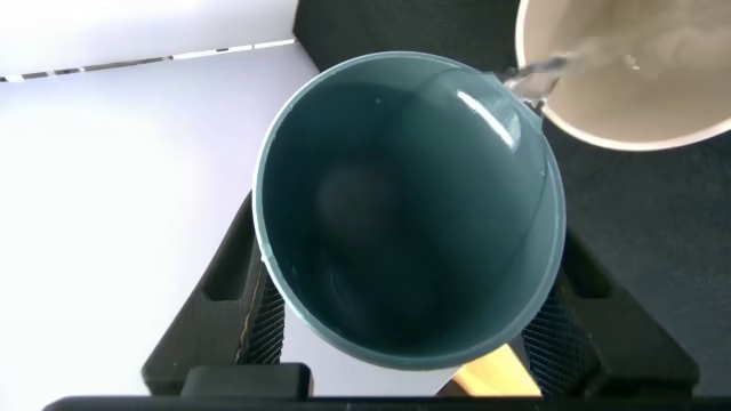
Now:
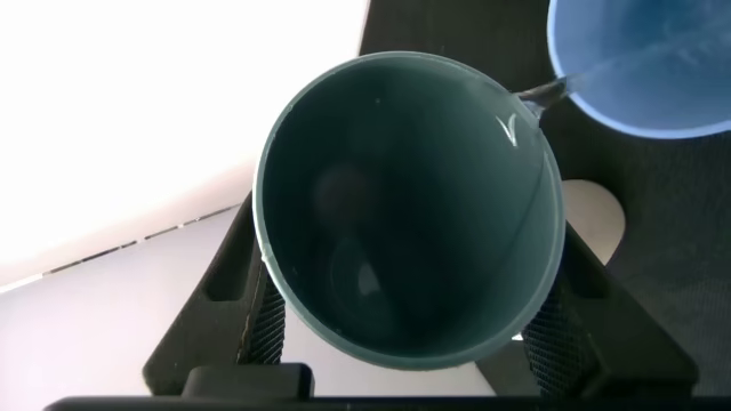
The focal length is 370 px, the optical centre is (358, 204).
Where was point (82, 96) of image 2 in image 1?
out of view
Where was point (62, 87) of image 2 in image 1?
out of view
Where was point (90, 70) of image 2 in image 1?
out of view
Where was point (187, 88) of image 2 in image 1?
out of view
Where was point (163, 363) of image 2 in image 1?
on the gripper
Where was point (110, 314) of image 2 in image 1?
out of view
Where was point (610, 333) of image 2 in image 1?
on the gripper
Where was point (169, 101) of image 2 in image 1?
out of view
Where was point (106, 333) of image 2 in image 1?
out of view
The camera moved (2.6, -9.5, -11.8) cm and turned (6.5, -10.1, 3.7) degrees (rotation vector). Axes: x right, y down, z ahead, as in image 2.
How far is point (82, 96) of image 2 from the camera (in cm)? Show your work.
Match in image 1: out of view, so can't triangulate
Estimated depth ≈ 33.0 cm
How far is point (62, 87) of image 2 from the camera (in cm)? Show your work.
Match in image 1: out of view, so can't triangulate
Estimated depth ≈ 31.7 cm
